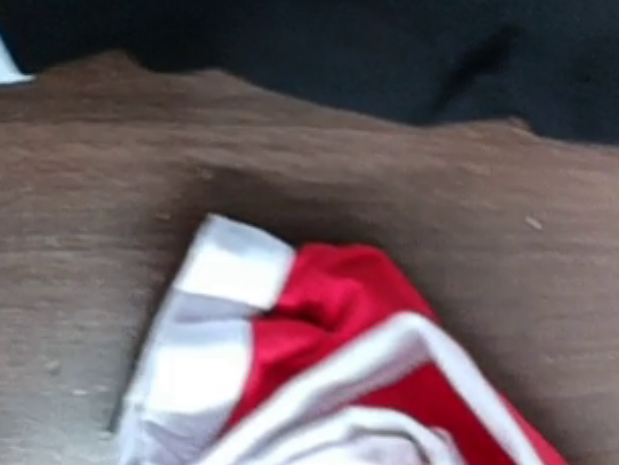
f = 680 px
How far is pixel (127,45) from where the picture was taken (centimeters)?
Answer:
13.8cm
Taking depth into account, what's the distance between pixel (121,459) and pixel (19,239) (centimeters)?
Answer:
5.9cm
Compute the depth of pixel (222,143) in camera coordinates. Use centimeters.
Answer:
16.4cm
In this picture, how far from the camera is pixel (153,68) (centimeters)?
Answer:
14.3cm
